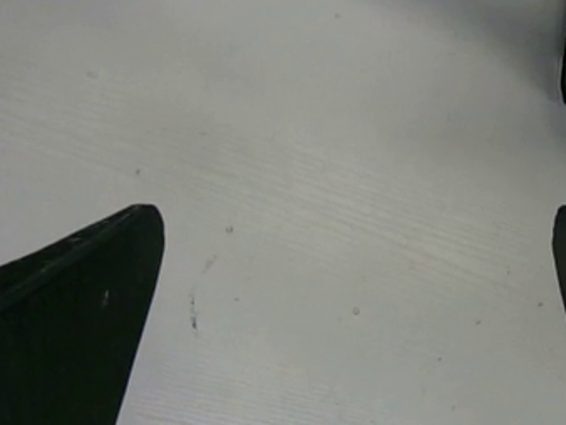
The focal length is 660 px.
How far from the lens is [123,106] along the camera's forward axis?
38.3cm

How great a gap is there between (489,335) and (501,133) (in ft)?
0.447

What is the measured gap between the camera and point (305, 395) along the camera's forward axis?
0.393 metres

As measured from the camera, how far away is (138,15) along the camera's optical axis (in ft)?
1.273

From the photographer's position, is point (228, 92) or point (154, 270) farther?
point (228, 92)

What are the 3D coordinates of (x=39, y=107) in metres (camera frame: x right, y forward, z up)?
(-0.131, 0.374, 0.058)

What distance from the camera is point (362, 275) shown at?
0.405m

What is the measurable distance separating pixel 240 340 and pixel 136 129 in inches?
5.25

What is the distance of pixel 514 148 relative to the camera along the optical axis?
1.427ft

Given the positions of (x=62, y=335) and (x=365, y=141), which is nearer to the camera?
(x=62, y=335)

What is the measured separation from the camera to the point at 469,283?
0.420 metres

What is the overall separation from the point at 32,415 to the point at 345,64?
340 mm

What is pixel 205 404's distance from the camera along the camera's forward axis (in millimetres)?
381

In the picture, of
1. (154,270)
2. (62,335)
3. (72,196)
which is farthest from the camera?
(72,196)

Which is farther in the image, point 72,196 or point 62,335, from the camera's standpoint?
point 72,196

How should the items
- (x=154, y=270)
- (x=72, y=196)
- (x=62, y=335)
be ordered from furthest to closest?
(x=72, y=196) > (x=154, y=270) > (x=62, y=335)

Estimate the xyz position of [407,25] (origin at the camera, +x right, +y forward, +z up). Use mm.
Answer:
(83, 425, 125)

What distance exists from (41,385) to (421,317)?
1.084 feet

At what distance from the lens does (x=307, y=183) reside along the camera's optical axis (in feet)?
1.320

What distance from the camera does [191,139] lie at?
1.278 feet

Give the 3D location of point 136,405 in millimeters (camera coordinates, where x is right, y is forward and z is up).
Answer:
(-76, 373, -102)

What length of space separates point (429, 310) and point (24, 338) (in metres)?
0.339
